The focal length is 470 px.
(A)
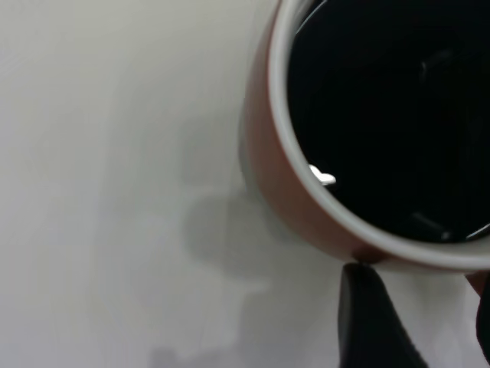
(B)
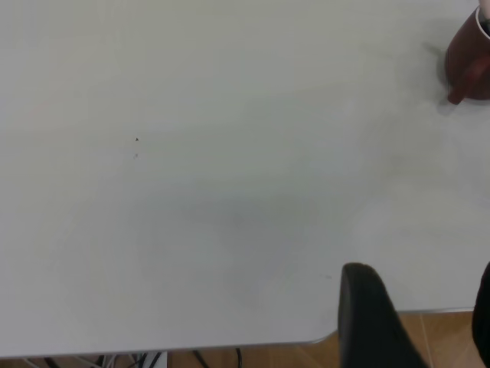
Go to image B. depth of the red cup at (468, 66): 534 millimetres.
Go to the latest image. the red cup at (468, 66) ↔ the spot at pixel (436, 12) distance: 138 millimetres.
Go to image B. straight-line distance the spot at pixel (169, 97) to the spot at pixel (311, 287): 280 millimetres.
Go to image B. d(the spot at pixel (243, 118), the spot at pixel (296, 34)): 148 millimetres.
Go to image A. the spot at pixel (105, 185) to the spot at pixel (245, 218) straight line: 59 millimetres.
